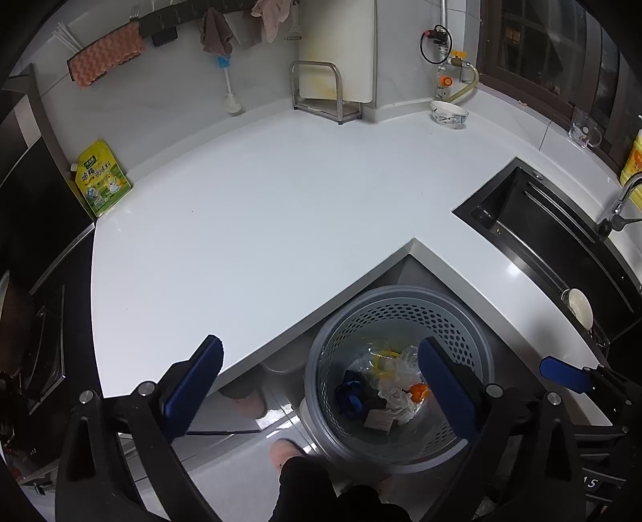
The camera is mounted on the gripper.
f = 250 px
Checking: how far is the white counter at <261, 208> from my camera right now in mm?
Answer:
370 mm
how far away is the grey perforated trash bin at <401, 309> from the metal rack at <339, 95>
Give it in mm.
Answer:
503 mm
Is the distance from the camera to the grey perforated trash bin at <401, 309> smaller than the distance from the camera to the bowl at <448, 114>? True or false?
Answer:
true
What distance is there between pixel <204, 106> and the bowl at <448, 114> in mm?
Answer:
653 mm
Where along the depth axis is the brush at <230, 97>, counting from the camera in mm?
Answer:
512 mm
